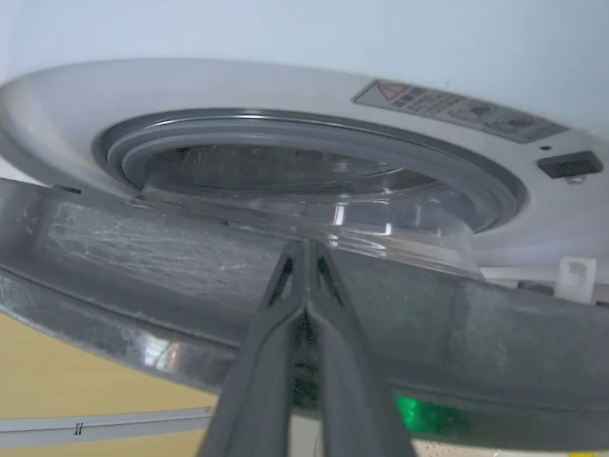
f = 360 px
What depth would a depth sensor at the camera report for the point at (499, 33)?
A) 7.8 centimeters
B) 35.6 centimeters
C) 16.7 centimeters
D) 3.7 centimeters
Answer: A
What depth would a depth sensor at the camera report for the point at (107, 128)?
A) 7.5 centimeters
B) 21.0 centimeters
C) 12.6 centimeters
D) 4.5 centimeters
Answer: B
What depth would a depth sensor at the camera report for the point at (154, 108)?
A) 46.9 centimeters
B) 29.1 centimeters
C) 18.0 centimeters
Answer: C
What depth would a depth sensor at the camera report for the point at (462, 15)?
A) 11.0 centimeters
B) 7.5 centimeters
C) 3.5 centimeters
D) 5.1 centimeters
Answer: B
